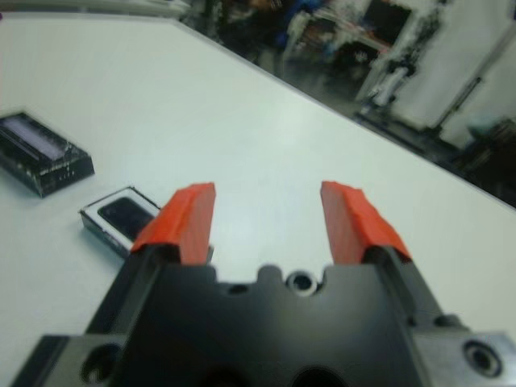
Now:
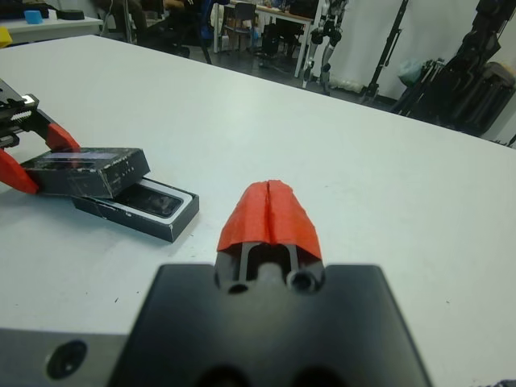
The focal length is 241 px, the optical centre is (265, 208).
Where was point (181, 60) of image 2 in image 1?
[246, 68]
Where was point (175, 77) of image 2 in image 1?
[235, 87]
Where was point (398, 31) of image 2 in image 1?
[478, 79]
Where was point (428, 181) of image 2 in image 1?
[486, 282]
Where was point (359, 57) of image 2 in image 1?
[430, 96]
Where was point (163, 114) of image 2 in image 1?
[210, 127]
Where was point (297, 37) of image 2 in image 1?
[369, 62]
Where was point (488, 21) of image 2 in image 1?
out of view
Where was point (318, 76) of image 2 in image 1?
[379, 105]
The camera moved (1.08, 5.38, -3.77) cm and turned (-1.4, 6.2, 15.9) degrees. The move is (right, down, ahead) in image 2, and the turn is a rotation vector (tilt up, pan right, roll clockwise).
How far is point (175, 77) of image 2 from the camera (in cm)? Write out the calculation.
In image 1: (235, 87)
Lens distortion: small
With the camera's turn undone = (235, 87) rotated by (1.4, -6.2, -15.9) degrees = (173, 93)
Parallax in y = 93 - 77 = 16 px
Pixels from centre = 93 - 208 = -115 px
Depth = (focal length · move down - pixels from centre · move ahead) / parallax = (241 · 5.38 - (-115) · (-3.77)) / 16 = (1296.58 - 433.55) / 16 = 863.03 / 16 = 53.9 cm
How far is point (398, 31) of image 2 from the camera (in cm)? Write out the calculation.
In image 1: (478, 79)
Lens distortion: small
With the camera's turn undone = (478, 79) rotated by (1.4, -6.2, -15.9) degrees = (398, 34)
Parallax in y = 34 - 31 = 3 px, too small to triangulate
Estimated depth ≈ 237.6 cm
